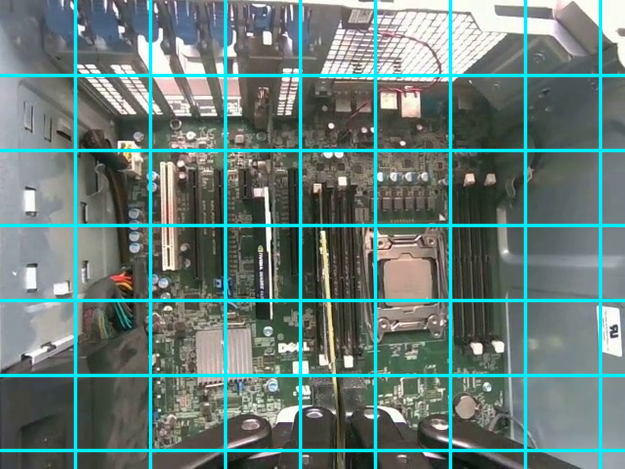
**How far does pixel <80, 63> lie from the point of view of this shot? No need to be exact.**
22 cm

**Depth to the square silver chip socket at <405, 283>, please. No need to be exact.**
33 cm

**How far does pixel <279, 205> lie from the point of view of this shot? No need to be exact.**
33 cm

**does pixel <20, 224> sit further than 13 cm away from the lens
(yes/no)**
yes

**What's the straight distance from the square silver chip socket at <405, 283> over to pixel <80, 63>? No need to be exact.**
28 cm

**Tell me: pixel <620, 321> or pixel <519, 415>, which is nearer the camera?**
pixel <620, 321>

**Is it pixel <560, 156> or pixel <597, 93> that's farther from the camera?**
pixel <560, 156>

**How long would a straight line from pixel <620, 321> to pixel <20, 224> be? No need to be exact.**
34 cm

